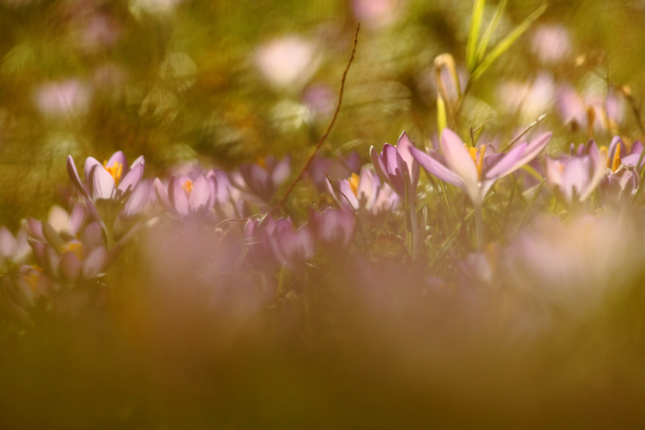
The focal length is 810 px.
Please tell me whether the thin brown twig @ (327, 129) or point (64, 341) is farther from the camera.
The thin brown twig @ (327, 129)
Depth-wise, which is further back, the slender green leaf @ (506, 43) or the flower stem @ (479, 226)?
The slender green leaf
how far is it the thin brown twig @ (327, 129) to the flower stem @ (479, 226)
7.5 cm
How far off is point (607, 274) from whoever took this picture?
29.2 cm
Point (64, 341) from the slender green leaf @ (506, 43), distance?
25.4 cm
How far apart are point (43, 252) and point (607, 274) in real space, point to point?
22.1 cm
